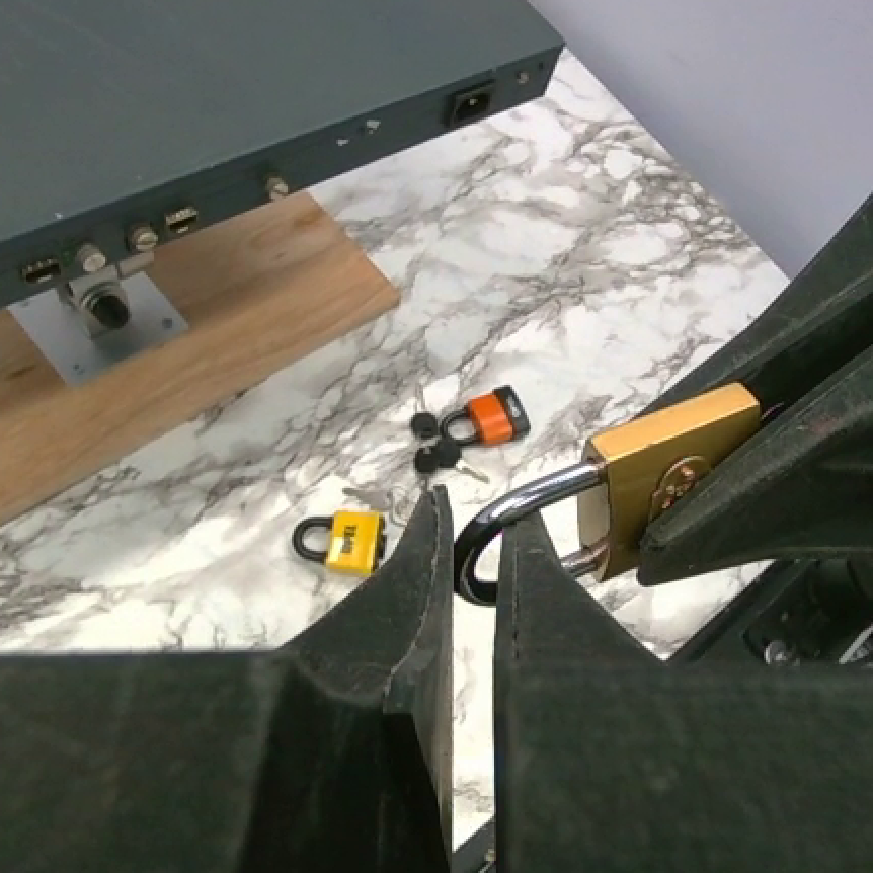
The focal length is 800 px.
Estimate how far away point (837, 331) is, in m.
0.14
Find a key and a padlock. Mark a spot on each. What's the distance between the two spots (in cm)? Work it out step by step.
Key: at (446, 448), depth ≈ 66.4 cm
Padlock: at (355, 547), depth ≈ 58.0 cm
Offset in the image plane ≈ 9.1 cm
Depth offset = 66.4 - 58.0 = 8.4 cm
Total distance = sqrt(offset in the image plane^2 + depth offset^2) = sqrt(9.1^2 + 8.4^2) = 12.4 cm
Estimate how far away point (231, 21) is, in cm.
40.0
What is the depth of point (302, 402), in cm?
65.6
